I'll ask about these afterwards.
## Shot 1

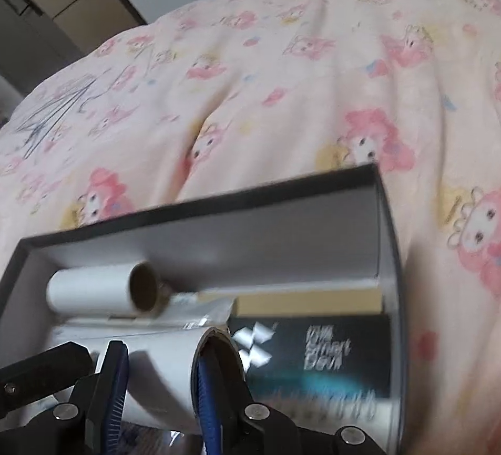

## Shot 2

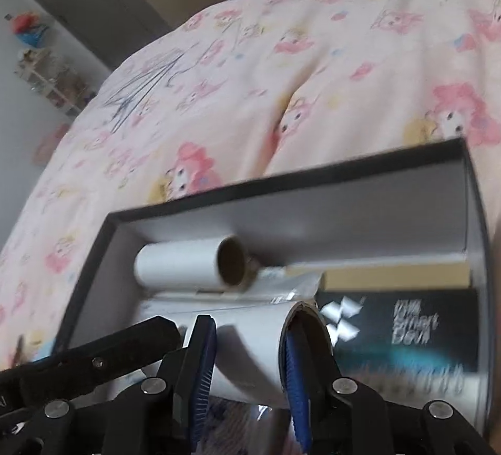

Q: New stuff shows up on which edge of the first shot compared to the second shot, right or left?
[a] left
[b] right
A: b
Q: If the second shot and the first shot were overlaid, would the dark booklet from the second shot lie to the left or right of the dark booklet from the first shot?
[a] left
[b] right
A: b
